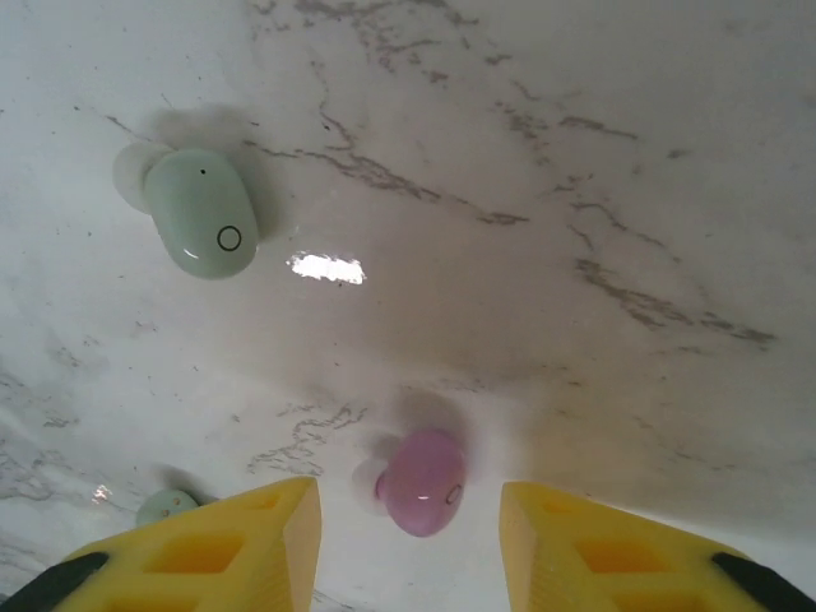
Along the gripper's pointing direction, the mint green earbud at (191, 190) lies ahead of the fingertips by 0.007 metres.
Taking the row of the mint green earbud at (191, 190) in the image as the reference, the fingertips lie below it.
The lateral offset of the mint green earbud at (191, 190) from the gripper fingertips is 0.034 metres to the left.
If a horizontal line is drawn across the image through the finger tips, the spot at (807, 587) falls below it.
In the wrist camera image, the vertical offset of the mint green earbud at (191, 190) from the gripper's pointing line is 0.056 metres up.
